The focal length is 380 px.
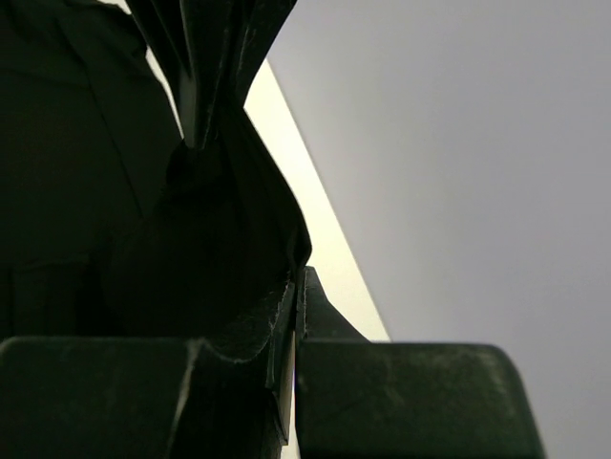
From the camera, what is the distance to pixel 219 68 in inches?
5.42

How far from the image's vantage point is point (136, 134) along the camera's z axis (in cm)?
54.7

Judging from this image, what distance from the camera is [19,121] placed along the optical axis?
1.471 feet

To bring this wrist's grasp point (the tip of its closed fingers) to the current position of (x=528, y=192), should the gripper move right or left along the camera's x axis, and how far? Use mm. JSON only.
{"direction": "right", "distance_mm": 338}

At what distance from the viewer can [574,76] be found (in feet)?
1.691

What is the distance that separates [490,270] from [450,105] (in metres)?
0.286

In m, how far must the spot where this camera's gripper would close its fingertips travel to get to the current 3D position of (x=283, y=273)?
0.009

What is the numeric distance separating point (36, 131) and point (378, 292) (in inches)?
24.82

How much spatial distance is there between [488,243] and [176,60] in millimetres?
596

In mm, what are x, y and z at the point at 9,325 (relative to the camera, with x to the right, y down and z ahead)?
(-300, 97, 365)

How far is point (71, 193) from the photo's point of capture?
0.454 meters

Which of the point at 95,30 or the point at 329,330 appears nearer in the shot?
the point at 329,330

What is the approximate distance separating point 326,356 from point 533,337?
689 millimetres

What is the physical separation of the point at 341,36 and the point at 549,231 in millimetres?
529

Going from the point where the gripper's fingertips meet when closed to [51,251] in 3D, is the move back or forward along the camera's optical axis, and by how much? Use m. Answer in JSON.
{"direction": "forward", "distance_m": 0.265}

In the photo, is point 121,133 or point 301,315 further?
point 121,133

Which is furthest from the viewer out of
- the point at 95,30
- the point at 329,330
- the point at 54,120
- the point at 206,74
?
the point at 95,30

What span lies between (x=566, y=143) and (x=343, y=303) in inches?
17.28

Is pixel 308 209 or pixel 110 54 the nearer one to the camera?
pixel 110 54

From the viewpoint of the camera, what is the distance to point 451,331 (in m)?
0.691

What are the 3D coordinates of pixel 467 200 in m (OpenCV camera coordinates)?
(0.262, -0.045, 0.638)

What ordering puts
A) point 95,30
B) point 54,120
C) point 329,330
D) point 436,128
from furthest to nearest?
1. point 436,128
2. point 95,30
3. point 54,120
4. point 329,330

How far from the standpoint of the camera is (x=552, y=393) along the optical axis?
0.594m

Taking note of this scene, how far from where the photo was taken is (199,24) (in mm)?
121

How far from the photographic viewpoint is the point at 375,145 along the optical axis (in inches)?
29.04

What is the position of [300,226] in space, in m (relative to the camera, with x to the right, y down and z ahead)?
(-0.005, 0.000, 0.136)

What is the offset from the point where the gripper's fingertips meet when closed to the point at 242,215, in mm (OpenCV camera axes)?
(-25, -24, 14)
